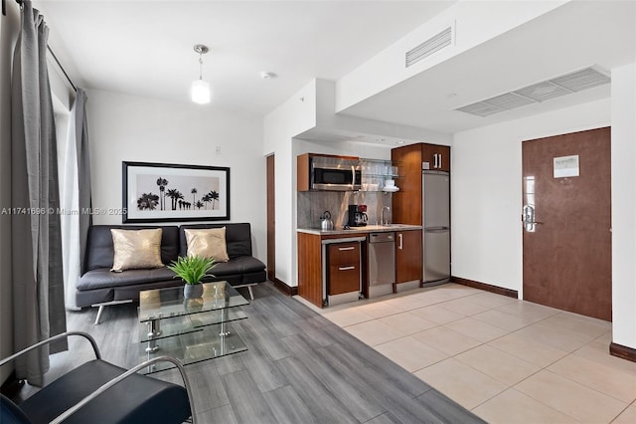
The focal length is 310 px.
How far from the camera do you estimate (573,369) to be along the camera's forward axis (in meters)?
2.36

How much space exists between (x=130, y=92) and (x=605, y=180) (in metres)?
5.86

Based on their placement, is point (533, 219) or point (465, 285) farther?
point (465, 285)

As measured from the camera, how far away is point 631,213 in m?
2.50

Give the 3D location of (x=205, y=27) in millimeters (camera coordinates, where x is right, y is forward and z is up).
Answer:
(-977, 2662, 1597)

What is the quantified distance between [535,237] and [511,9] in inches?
118

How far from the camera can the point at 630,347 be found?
2494 millimetres

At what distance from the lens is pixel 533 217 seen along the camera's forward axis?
3.98 metres

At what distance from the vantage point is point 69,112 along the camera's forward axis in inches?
142

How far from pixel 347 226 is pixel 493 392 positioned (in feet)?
9.45

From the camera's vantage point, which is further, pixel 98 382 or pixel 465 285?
pixel 465 285

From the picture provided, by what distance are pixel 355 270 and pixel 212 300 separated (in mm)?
1932

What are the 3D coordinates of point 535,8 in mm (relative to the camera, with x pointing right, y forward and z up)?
(1338, 1894, 1252)

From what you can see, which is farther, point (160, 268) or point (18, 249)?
point (160, 268)

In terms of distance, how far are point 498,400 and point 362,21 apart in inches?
118

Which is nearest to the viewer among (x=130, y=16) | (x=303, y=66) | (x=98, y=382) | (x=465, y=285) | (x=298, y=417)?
(x=98, y=382)

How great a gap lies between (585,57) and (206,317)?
3.98 m

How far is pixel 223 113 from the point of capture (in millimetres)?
4887

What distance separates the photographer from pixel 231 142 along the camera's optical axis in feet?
16.3

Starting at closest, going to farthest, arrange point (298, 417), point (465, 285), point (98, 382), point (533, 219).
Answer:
point (98, 382), point (298, 417), point (533, 219), point (465, 285)

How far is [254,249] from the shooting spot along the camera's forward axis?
5.12m

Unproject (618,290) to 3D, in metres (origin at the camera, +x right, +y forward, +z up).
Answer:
(2.52, 2.58, -0.65)

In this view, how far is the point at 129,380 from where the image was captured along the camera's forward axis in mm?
1493
